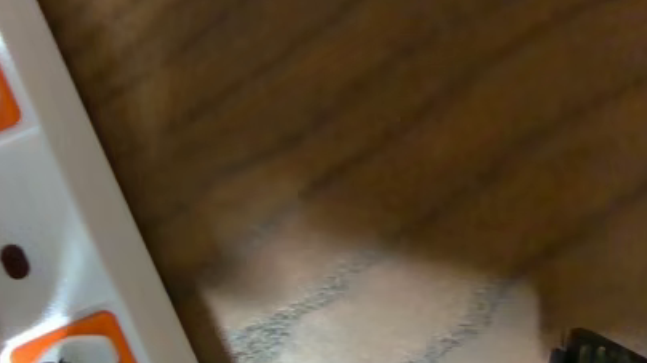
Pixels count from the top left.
The depth of the spot at pixel (421, 355) is 11cm.
As the crow flies, the spot at pixel (293, 315) to the spot at pixel (535, 290) is 5cm.
Seen from the camera, the spot at pixel (120, 199) lies at a depth of 11cm.
The picture puts the spot at pixel (103, 336) at a depth of 10cm.
The z-distance from the camera to the spot at pixel (535, 290) is 10cm.
From where the picture was taken, the spot at pixel (293, 315) is about 11cm away.
The actual distance between the spot at pixel (120, 199) and the spot at pixel (460, 203) is close to 7cm.
